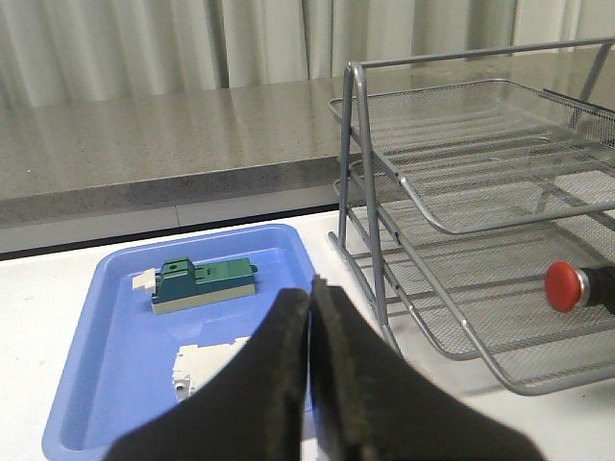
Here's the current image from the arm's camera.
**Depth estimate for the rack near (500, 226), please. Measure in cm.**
About 36.5 centimeters from the camera.

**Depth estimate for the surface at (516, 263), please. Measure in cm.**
About 55.9 centimeters from the camera.

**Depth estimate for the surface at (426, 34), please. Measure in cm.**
About 135.1 centimeters from the camera.

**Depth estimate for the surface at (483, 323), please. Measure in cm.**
About 48.2 centimeters from the camera.

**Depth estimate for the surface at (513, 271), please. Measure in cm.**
About 54.5 centimeters from the camera.

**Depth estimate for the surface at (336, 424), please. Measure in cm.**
About 7.3 centimeters from the camera.

